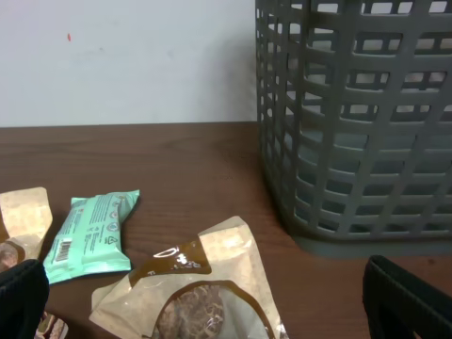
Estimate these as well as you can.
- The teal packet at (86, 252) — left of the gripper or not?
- Yes.
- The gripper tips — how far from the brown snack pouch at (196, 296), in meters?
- 0.149 meters.
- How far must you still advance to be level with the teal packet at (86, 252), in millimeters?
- 154 millimeters.
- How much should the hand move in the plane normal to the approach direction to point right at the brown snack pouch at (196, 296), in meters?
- 0.004 meters right, 0.115 meters down.
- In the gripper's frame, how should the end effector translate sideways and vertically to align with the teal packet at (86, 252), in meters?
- 0.099 meters left, 0.125 meters down.
